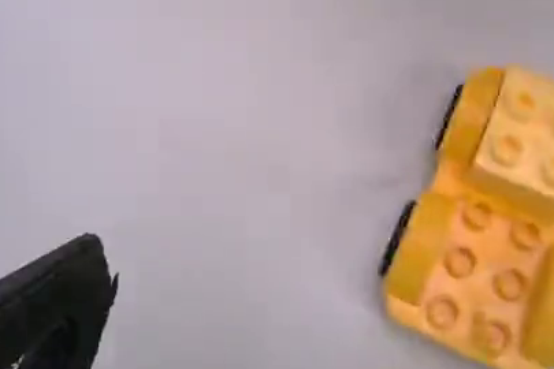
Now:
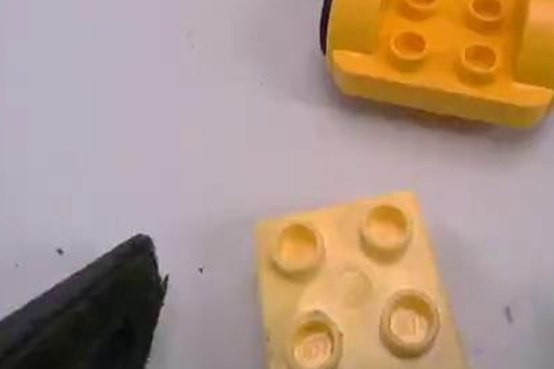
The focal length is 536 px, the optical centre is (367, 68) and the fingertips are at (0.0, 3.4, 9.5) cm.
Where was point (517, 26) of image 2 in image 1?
[534, 304]
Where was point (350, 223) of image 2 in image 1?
out of view
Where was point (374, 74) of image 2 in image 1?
[414, 325]
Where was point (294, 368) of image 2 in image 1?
out of view
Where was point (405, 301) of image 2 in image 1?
out of view
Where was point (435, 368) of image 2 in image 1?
out of view
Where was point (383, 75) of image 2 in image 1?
[421, 328]
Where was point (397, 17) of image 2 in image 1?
[441, 273]
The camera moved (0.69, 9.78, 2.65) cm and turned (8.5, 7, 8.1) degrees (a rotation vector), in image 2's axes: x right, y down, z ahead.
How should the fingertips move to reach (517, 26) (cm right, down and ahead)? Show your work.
In image 1: (534, 304)
Lens distortion: small
Corrected for the turn = (534, 304) rotated by (-8.5, -7, -8.1) degrees = (513, 372)
Disparity in y = 372 - 26 = 346 px
Pixels from centre = 372 - 68 = 304 px
Depth = (focal length × move down - pixels from centre × move ahead) / disparity = (536 × 9.78 - 304 × 2.65) / 346 = (5242.08 - 805.6) / 346 = 4436.48 / 346 = 12.8 cm
Right of the camera = (x - centre x) × depth / focal length = (517 - 367) × 12.8 / 536 = 3.6 cm
Down from the camera = (y - centre y) × depth / focal length = (26 - 68) × 12.8 / 536 = -1.0 cm
From the fingertips = (right, down, depth) - fingertips = (3.6, -1.0, 12.8) - (0.0, 3.4, 9.5) = (3.6, -4.4, 3.3) cm
Between the fingers? no
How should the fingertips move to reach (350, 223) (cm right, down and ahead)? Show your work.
In image 1: out of view, so can't triangulate
Depth ≈ 10.1 cm
Right of the camera = (x - centre x) × depth / focal length = (350 - 367) × 10.1 / 536 = -0.3 cm
Down from the camera = (y - centre y) × depth / focal length = (223 - 68) × 10.1 / 536 = 2.9 cm
From the fingertips = (right, down, depth) - fingertips = (-0.3, 2.9, 10.1) - (0.0, 3.4, 9.5) = (-0.3, -0.5, 0.6) cm
Between the fingers? maybe
